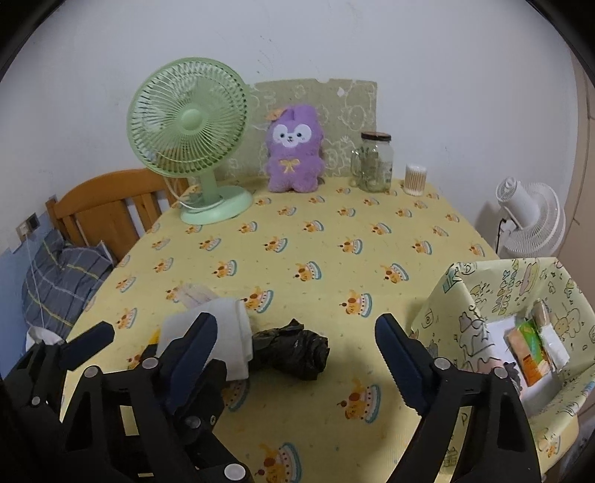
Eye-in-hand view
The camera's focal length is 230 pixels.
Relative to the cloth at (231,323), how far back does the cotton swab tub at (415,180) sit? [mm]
315mm
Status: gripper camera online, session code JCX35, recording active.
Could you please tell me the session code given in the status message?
The code is JCX35.
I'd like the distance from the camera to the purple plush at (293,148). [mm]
480mm
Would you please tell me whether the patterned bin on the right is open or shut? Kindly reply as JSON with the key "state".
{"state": "open"}
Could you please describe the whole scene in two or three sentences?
A table with a patterned covering stands in a room with pale walls, and a fan, a plush toy, a glass jar and a few other items rest on it. An open patterned bin with some small items inside is at the right, with another fan behind it. Dark gripper parts are visible along the bottom of the view.
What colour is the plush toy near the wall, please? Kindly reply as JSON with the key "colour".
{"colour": "purple"}
